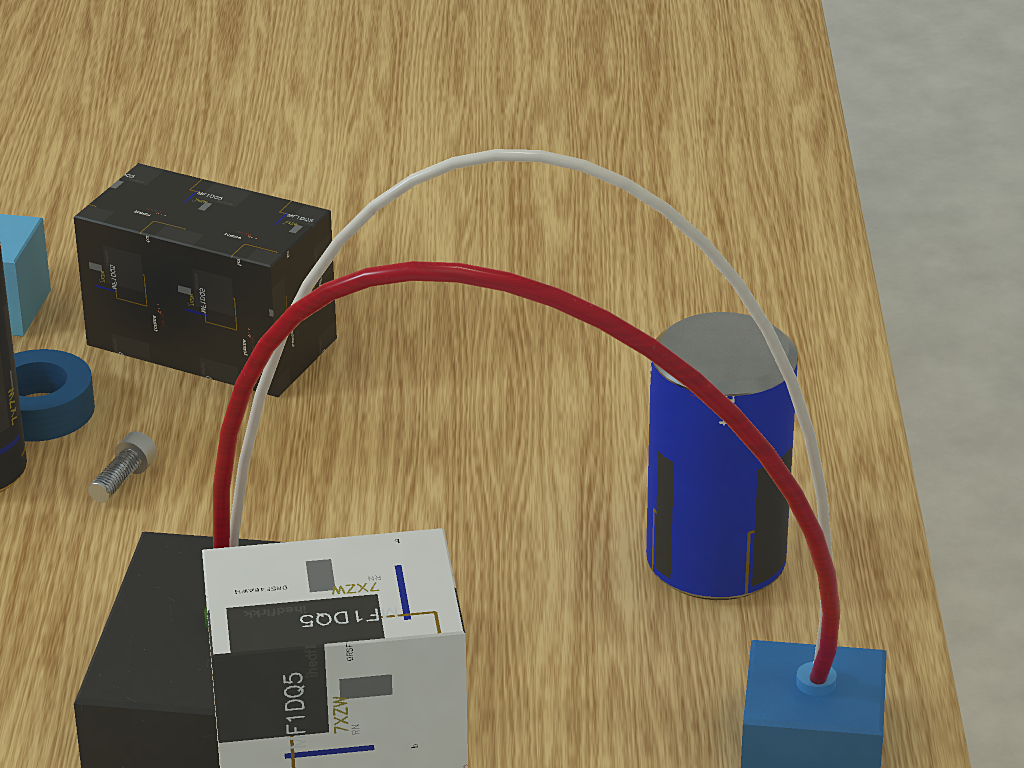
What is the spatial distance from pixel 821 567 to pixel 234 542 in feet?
0.857

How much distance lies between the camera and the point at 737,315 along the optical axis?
4.345 ft

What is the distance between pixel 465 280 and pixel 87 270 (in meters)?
0.481

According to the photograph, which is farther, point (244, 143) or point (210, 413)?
point (244, 143)

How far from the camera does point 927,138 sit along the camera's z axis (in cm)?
304.3

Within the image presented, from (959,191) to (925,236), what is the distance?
3.94 inches

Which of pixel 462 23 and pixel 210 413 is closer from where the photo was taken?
pixel 210 413

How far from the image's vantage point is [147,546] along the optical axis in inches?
51.83

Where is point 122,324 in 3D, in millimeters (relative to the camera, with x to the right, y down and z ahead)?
(-203, -31, 1512)

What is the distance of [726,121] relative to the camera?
173.4cm

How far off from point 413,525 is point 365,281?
0.328 m

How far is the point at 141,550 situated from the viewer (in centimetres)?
131.4

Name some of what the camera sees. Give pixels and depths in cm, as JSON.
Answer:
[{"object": "bolt", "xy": [124, 465], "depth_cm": 141.6}]

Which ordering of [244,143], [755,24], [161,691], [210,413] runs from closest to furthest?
[161,691] → [210,413] → [244,143] → [755,24]

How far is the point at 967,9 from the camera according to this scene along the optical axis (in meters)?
3.295

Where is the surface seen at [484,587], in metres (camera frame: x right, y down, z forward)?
(-0.013, 0.095, 1.356)

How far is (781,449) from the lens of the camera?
1309mm

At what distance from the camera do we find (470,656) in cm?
131.3
